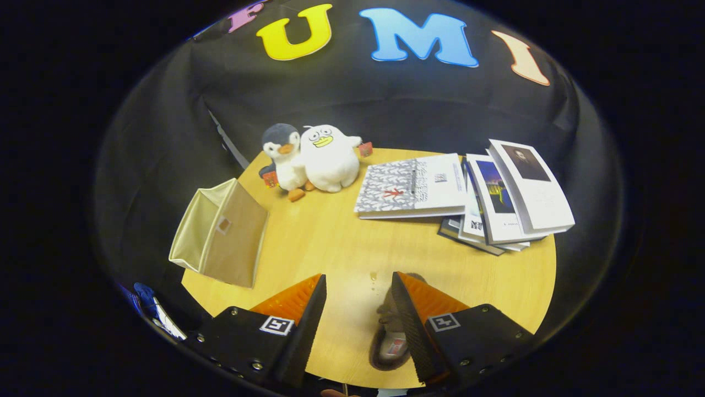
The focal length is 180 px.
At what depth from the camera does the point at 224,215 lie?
31.8cm

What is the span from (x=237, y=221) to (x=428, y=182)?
0.45 meters

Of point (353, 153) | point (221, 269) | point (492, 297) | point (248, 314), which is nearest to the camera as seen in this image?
point (248, 314)

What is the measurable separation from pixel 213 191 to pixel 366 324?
512 millimetres

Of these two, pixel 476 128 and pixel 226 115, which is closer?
pixel 476 128

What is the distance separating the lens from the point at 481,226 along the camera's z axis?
278 mm

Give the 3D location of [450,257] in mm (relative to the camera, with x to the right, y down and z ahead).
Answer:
(188, 120, 320)

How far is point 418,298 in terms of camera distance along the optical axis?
9.7 centimetres

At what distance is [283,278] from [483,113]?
0.82 m

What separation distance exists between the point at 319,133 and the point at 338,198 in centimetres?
20.5

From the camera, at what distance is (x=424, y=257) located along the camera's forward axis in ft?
1.10

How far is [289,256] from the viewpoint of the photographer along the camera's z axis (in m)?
0.40

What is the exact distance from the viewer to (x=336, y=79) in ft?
1.57

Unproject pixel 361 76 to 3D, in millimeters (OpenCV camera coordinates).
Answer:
(11, -494, 453)

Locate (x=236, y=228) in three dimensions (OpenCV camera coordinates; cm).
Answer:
(-28.4, 6.1, 35.1)

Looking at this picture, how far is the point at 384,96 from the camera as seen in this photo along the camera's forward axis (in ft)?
1.65

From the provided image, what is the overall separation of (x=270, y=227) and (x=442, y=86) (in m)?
0.73

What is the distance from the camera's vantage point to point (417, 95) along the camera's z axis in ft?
1.52

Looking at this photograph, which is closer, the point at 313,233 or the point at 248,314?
the point at 248,314

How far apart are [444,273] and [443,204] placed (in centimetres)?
15.5

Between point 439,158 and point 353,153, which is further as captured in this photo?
point 353,153

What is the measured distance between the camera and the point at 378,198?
0.40m

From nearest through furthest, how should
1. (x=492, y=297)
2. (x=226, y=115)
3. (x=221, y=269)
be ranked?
(x=492, y=297) → (x=221, y=269) → (x=226, y=115)
